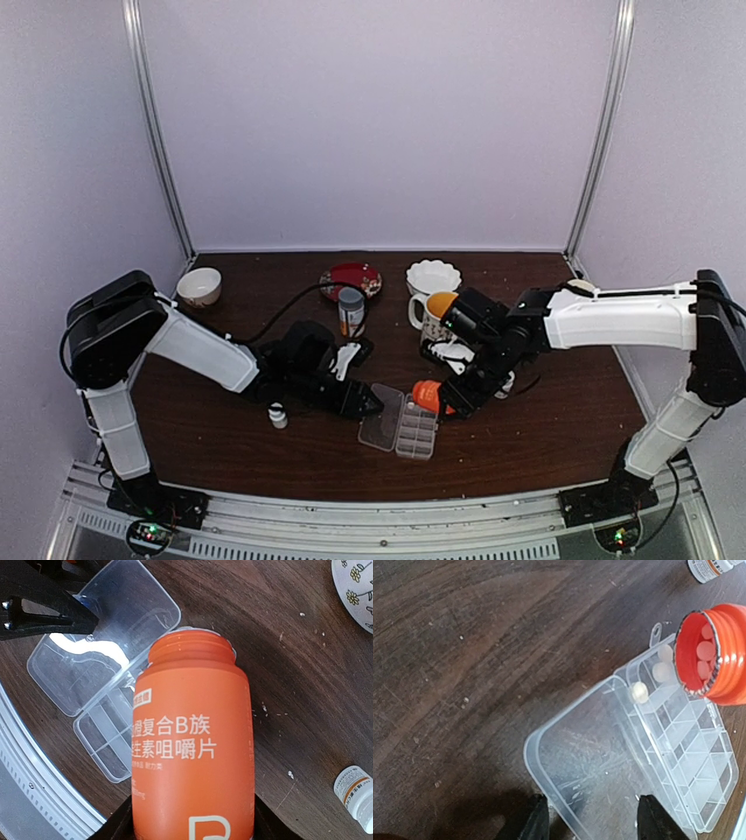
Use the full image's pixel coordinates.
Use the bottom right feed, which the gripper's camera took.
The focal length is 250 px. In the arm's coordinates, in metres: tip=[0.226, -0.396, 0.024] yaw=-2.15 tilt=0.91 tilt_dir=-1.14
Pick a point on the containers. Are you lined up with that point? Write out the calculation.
Containers: pixel (694, 746)
Where the gripper would land if lowered straight down: (577, 801)
Offset right in the image ≈ 0.092 m
Offset up in the image ≈ 0.026 m
Image right, in the arm's axes = (cos(yaw), sin(yaw)) = (cos(-2.15), sin(-2.15)) = (-0.547, -0.837)
Image up, in the arm's axes = (-sin(yaw), cos(yaw)) = (0.837, -0.547)
Move = offset right × image right + offset up × image up = 0.092 × (-0.547, -0.837) + 0.026 × (0.837, -0.547) = (-0.029, -0.091) m
New position = tip + move = (0.226, -0.396) + (-0.029, -0.091) = (0.197, -0.487) m
Distance to move = √((-0.029)² + (-0.091)²) = 0.096 m
Lined up (within 0.02 m)? 0.096 ≥ 0.02, so no
